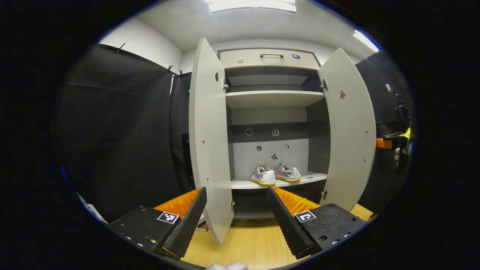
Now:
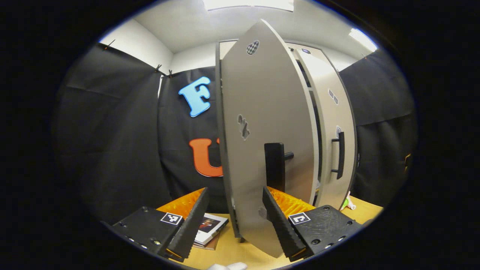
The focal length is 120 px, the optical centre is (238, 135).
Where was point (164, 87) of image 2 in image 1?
[176, 86]
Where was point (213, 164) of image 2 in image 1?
hidden
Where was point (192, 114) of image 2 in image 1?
hidden
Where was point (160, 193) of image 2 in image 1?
[168, 179]
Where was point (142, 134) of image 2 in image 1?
[156, 127]
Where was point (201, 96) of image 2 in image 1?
hidden
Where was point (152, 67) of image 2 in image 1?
[163, 68]
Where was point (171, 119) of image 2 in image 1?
[181, 115]
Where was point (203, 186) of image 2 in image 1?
hidden
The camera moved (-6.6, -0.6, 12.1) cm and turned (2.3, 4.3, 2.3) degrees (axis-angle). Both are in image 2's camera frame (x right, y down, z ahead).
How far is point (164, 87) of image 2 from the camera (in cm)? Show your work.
Match in image 1: (176, 86)
Lens distortion: too large to triangulate
Depth ~ 78.5 cm
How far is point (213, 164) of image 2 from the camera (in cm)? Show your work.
Match in image 1: hidden, so can't triangulate
Depth ~ 79.7 cm
